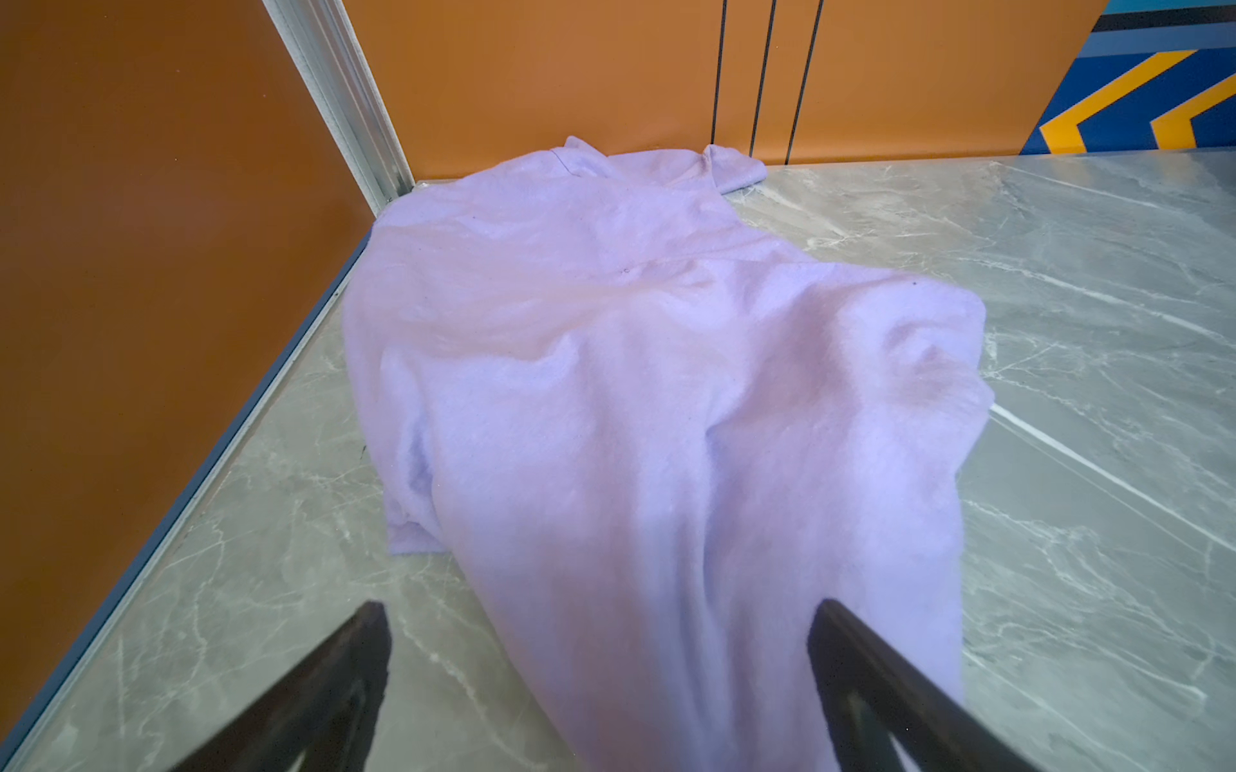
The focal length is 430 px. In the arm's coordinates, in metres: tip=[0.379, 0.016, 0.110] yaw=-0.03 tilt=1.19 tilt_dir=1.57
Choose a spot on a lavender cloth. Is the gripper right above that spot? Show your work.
Lavender cloth: at (671, 416)
Where the gripper would land: (617, 682)
Offset right in the picture ≈ 0.025 m
Offset up in the picture ≈ 0.078 m
Picture right, in the arm's axes = (cos(yaw), sin(yaw)) = (cos(-0.03), sin(-0.03)) = (1.000, -0.030)
Picture up, in the arm's axes = (-sin(yaw), cos(yaw)) = (0.030, 1.000)
Move = offset right * picture right + offset up * picture up = 0.025 * (1.000, -0.030) + 0.078 * (0.030, 1.000) = (0.027, 0.077) m
New position = tip + move = (0.379, 0.016) + (0.027, 0.077) = (0.406, 0.093) m
Length of the move = sqrt(0.027^2 + 0.077^2) = 0.082 m
Lined up (within 0.02 m)? 0.082 >= 0.02, so no
